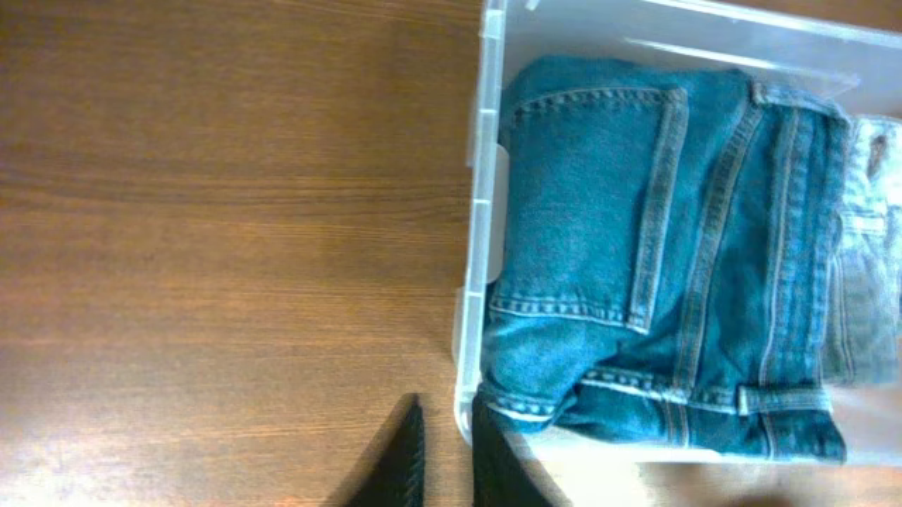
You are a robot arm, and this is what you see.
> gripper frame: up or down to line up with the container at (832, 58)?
Up.
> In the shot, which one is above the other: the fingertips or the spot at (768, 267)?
The spot at (768, 267).
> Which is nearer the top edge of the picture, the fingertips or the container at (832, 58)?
The container at (832, 58).
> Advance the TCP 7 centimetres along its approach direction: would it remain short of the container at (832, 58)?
Yes.
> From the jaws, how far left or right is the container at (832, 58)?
Right: 17.9 centimetres.
